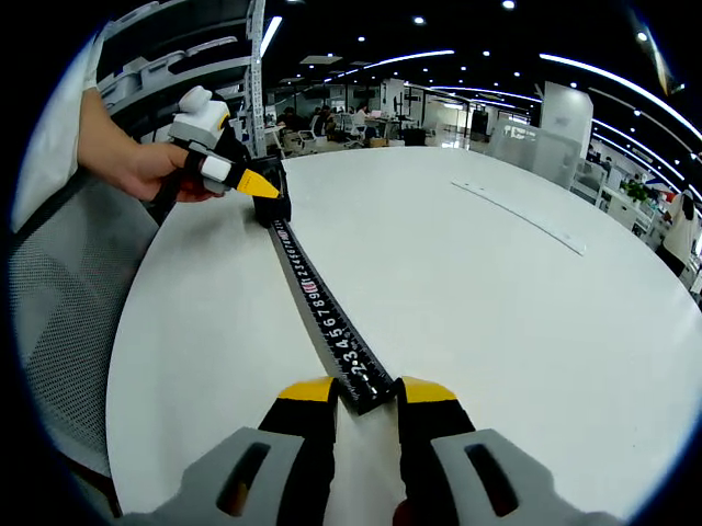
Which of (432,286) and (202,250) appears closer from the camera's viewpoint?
(432,286)

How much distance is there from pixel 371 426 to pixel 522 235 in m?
0.314

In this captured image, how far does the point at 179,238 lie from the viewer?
27.3 centimetres

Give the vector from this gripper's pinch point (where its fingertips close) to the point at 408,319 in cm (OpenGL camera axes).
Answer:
(3.1, 2.4, -4.3)

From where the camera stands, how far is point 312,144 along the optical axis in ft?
13.766

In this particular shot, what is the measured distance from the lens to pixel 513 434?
9.0 cm

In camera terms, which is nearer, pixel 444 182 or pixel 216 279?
pixel 216 279

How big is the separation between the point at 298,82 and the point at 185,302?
6587mm

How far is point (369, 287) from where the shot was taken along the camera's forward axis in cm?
19.5

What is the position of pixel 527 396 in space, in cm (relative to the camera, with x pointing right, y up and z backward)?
(11.1, -8.5, -10.9)

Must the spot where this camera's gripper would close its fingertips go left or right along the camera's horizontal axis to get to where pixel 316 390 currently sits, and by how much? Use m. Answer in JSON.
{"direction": "left", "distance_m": 0.023}

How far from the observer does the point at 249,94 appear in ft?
3.770

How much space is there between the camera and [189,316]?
0.534 feet

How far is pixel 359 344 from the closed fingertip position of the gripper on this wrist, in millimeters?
19

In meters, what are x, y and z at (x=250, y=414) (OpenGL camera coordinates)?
(-0.065, -0.087, -0.107)

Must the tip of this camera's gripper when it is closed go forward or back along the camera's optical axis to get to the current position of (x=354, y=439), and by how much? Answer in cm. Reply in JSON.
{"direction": "back", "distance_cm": 2.5}

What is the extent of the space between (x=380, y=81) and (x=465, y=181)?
6.333m

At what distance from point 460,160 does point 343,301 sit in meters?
0.706

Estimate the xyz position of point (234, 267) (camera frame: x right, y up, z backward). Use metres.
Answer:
(-0.131, 0.001, -0.216)

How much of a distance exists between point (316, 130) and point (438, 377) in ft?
17.455

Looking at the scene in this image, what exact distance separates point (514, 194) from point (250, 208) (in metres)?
0.539

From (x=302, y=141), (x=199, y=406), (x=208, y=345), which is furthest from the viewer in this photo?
(x=302, y=141)

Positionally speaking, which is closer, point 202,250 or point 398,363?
point 398,363

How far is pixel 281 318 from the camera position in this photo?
0.551 ft

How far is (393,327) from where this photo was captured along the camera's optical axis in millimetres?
163

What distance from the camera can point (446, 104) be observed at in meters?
4.800

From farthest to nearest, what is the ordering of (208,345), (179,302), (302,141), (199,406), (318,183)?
(302,141) → (318,183) → (179,302) → (208,345) → (199,406)
